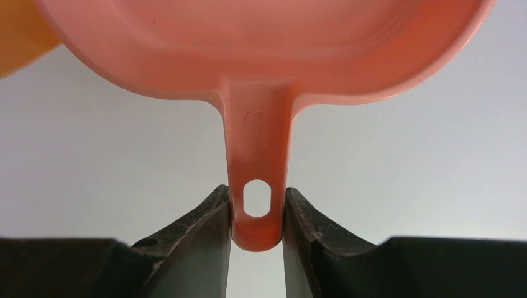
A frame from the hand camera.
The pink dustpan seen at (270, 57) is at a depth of 10.5 cm.
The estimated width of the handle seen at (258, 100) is 2.4 cm.
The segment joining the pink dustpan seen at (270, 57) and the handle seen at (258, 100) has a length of 2.0 cm.
